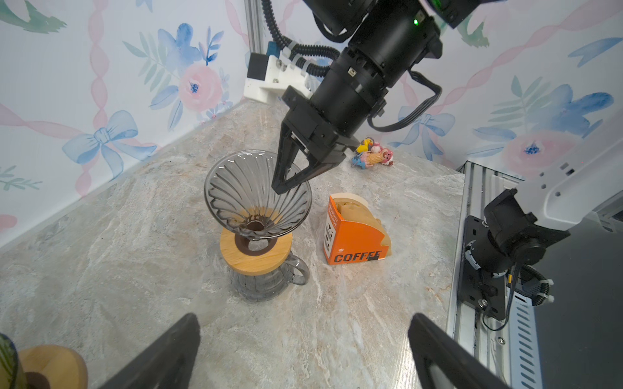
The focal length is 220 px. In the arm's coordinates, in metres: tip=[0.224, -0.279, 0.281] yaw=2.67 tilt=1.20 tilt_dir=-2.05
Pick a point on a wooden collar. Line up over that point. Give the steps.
Wooden collar: pixel (257, 258)
Spot straight below the gripper: (297, 383)
Offset right in the image ~ -0.057 m
Offset up in the image ~ 0.114 m
Image right, in the arm's axes = (cos(yaw), sin(yaw)) = (cos(2.67), sin(2.67)) = (-0.891, 0.454)
Image up, in the arm's axes = (-sin(yaw), cos(yaw)) = (-0.454, -0.891)
Move = offset right * image right + offset up * image up = -0.057 * (-0.891, 0.454) + 0.114 * (-0.454, -0.891) = (-0.001, -0.127) m
Target = tip + move = (0.224, -0.279) + (-0.001, -0.127) = (0.223, -0.406) m
Distance to move = sqrt((-0.001)**2 + (-0.127)**2) = 0.127 m
Lined up before the move (within 0.02 m)? 0.127 >= 0.02, so no
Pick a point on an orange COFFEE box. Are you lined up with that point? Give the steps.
Orange COFFEE box: pixel (354, 235)
Spot straight below the gripper: (297, 383)
Offset right in the image ~ 0.088 m
Offset up in the image ~ 0.169 m
Image right, in the arm's axes = (cos(yaw), sin(yaw)) = (cos(2.67), sin(2.67)) = (-0.891, 0.454)
Image up, in the arm's axes = (-sin(yaw), cos(yaw)) = (-0.454, -0.891)
Move = offset right * image right + offset up * image up = 0.088 * (-0.891, 0.454) + 0.169 * (-0.454, -0.891) = (-0.155, -0.111) m
Target = tip + move = (0.224, -0.279) + (-0.155, -0.111) = (0.069, -0.390) m
Distance to move = sqrt((-0.155)**2 + (-0.111)**2) = 0.191 m
Lined up (within 0.02 m)? 0.191 >= 0.02, so no
